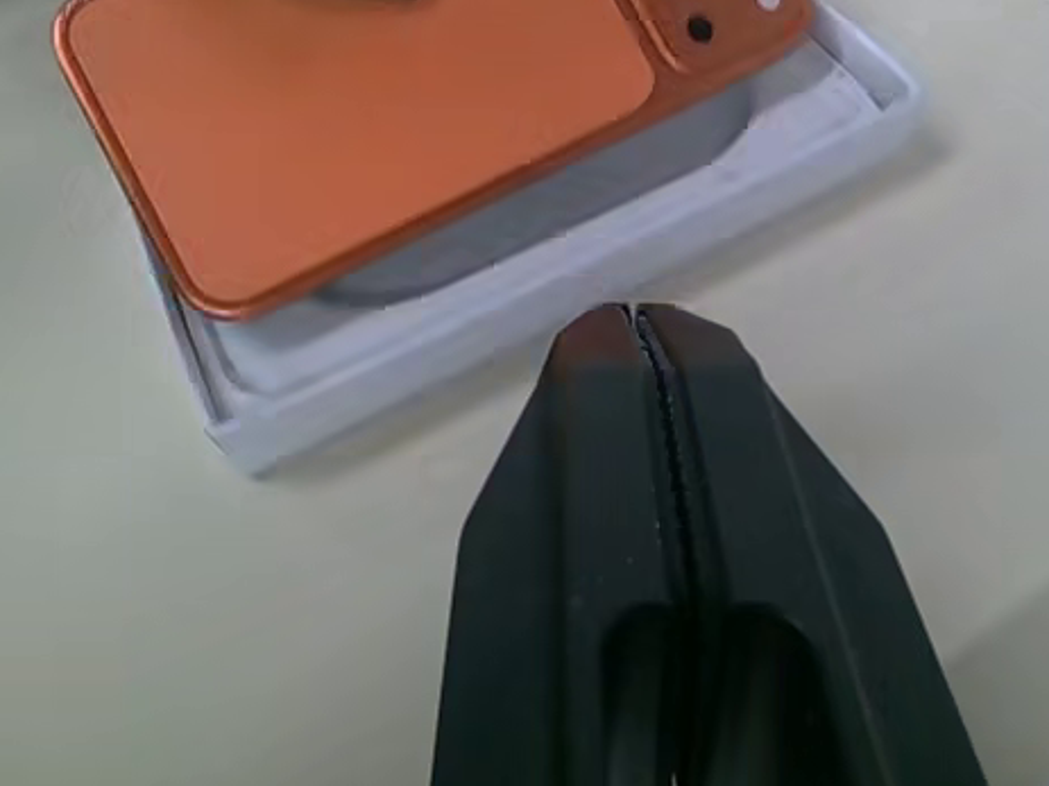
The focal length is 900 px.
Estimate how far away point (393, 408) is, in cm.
19.2
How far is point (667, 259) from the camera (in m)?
0.210
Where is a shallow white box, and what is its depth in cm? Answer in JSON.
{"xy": [302, 374], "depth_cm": 19.7}
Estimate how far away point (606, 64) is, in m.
0.203
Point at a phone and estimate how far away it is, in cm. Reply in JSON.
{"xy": [538, 71], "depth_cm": 19.8}
